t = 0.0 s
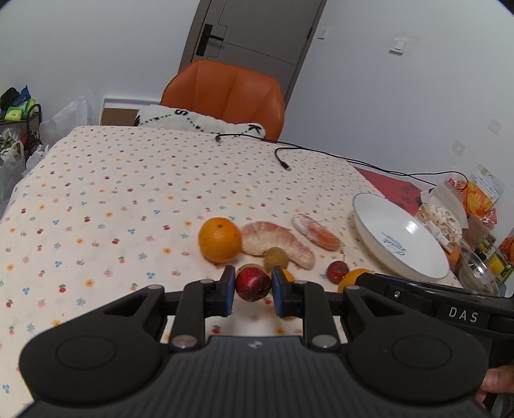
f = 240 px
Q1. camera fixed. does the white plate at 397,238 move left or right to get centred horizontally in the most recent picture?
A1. left

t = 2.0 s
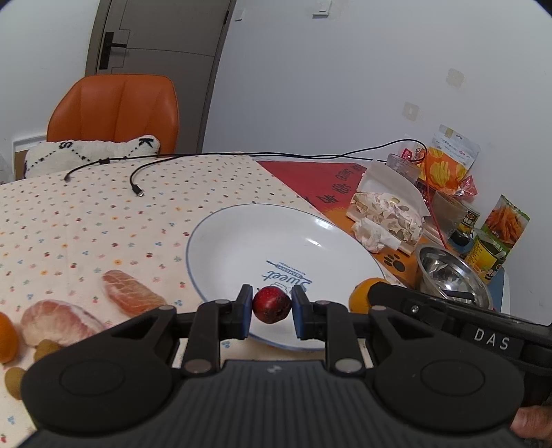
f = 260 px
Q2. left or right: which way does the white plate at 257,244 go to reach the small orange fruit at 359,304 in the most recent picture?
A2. right

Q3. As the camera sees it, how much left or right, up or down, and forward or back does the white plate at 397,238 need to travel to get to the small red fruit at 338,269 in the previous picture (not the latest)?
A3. 16.2 centimetres left, 1.6 centimetres down and 12.9 centimetres back

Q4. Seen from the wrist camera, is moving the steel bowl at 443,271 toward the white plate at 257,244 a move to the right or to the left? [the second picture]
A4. left

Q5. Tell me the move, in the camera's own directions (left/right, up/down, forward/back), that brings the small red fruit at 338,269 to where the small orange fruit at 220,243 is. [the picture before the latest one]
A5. 11.9 centimetres left, 3.3 centimetres up and 3.5 centimetres back

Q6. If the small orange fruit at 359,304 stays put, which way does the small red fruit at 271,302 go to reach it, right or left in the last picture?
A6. right

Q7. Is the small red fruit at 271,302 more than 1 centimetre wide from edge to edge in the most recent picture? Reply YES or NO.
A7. YES

